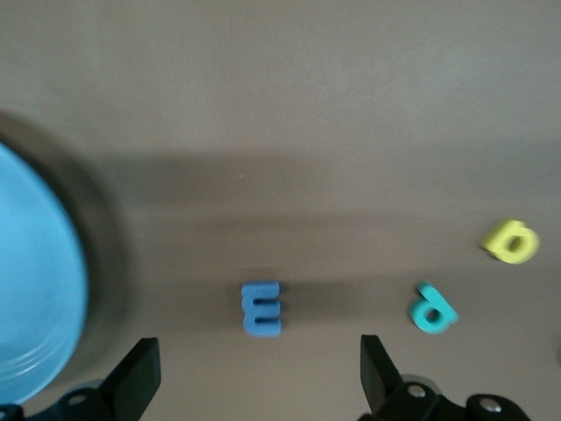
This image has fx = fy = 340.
Prompt: Up or down from the gripper's aim in the wrist cam: how far to the blue plate located at x=44, y=271, in inches? Roughly is fine.
Response: 1 inch up.

Prompt: Does the end effector need a leftward or rightward shift to align with the blue plate located at x=44, y=271?
Response: Left.

Prompt: How far away along the pointing direction is the blue plate located at x=44, y=271 from the gripper fingertips, in inches? Roughly is fine.
Response: 2 inches.

